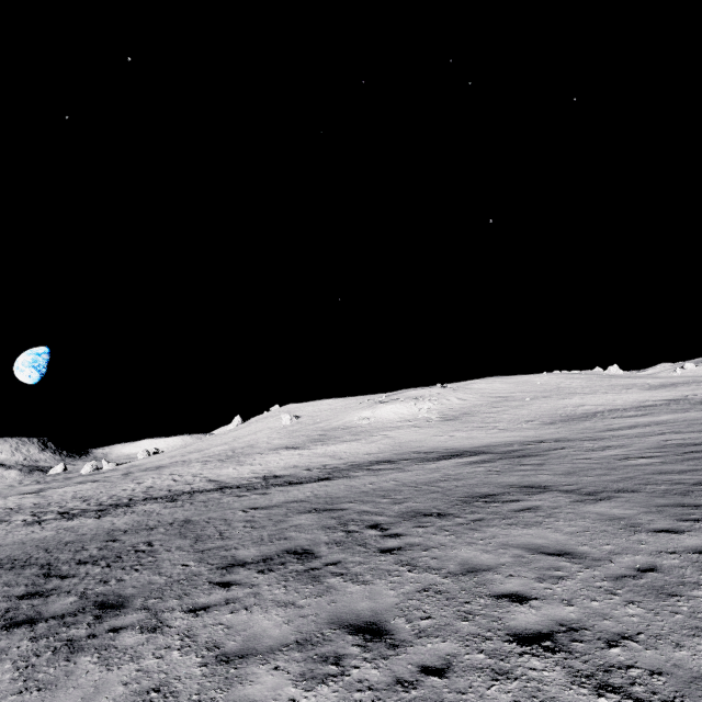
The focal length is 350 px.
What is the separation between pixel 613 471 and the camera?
12625 mm

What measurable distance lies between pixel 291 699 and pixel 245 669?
39.7 inches

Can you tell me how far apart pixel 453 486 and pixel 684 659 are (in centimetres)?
1045

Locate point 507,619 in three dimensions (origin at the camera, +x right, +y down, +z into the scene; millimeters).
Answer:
(2213, 3796, 4969)

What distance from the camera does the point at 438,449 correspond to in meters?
27.8

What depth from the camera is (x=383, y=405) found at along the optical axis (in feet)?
180

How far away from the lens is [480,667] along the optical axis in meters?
4.13

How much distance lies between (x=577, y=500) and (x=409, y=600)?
22.0 ft

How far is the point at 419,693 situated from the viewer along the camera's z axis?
388 centimetres

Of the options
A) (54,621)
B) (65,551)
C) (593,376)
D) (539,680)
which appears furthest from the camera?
(593,376)

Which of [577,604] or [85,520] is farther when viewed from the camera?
[85,520]

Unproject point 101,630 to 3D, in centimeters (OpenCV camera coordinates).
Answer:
(-458, 512, 644)

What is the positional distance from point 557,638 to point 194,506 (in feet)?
60.4

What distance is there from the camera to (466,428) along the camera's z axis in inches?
1448

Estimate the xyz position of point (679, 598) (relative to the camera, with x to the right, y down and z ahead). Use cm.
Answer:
(454, 342, 486)

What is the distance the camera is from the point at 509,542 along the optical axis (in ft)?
25.1

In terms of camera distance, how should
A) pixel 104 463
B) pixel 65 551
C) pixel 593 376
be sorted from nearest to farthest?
pixel 65 551, pixel 593 376, pixel 104 463

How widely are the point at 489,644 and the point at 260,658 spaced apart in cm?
312

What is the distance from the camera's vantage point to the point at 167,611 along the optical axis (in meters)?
6.79

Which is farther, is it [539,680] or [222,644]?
[222,644]

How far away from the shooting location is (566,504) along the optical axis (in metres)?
9.70

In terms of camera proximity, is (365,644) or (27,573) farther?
(27,573)

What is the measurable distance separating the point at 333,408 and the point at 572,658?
2668 inches
